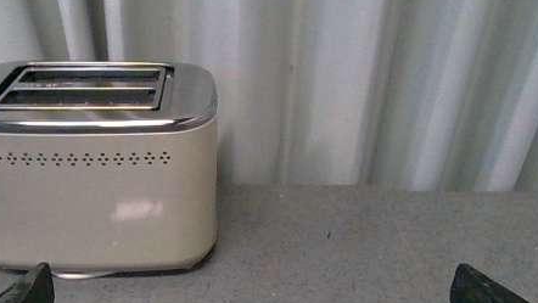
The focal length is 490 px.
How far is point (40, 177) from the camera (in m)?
0.432
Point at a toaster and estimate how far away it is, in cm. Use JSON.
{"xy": [84, 161], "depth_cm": 42.3}
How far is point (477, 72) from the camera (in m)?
0.592
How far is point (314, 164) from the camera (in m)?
0.686
